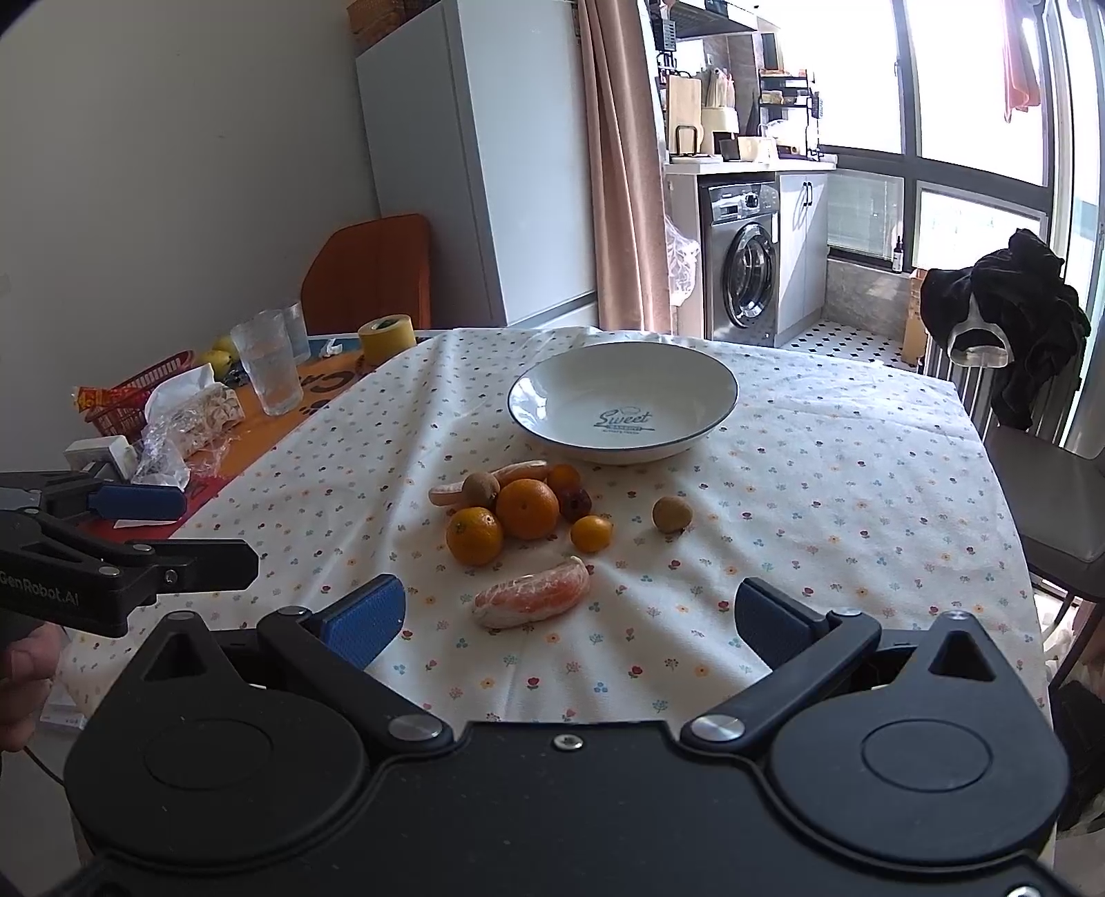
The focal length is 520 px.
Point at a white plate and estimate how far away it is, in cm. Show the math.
Position in the image: (539, 407)
Endpoints: (509, 412), (739, 393)
Size in pixels = √((739 − 509)² + (412 − 393)²) = 231 px
True size ≈ 20.2 cm
Distance from the camera = focal length × true size ÷ size in pixels = 520 × 20.2 ÷ 231 = 45.5 cm
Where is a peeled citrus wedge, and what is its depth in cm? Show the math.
Position in the image: (532, 594)
Endpoints: (475, 618), (589, 577)
Size in pixels = √((589 − 475)² + (618 − 577)²) = 121 px
True size ≈ 7.3 cm
Distance from the camera = focal length × true size ÷ size in pixels = 520 × 7.3 ÷ 121 = 31.4 cm
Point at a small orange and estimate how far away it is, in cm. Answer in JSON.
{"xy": [592, 533], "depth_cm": 34.0}
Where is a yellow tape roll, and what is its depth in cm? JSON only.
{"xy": [387, 338], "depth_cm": 68.0}
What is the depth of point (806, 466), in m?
0.39
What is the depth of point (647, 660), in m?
0.27
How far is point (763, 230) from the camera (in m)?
1.86
